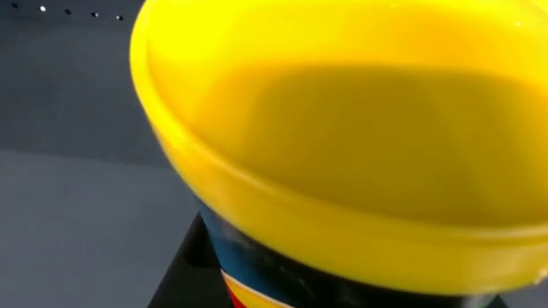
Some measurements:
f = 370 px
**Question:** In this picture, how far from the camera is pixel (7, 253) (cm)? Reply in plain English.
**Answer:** Seen from the camera, pixel (7, 253) lies at a depth of 22.8 cm.

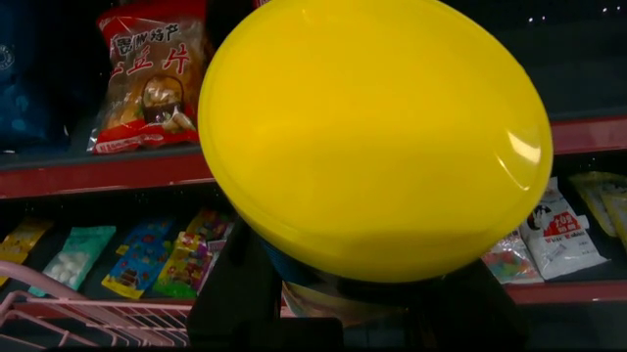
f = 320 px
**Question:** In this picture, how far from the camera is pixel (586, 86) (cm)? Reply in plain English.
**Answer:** Seen from the camera, pixel (586, 86) lies at a depth of 43.4 cm.

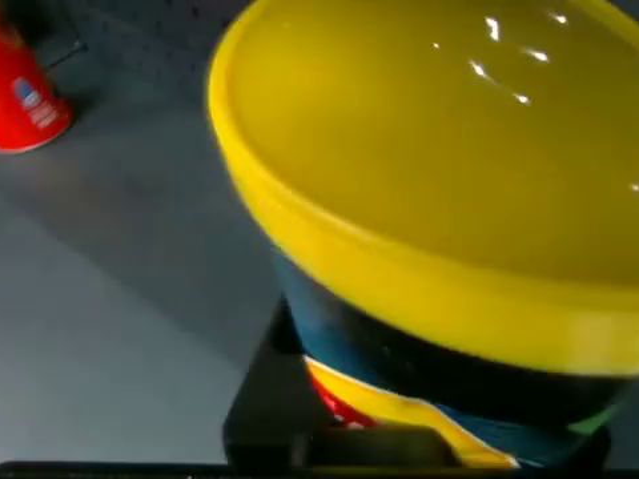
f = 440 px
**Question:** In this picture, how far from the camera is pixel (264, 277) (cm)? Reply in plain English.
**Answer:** Seen from the camera, pixel (264, 277) lies at a depth of 27.7 cm.

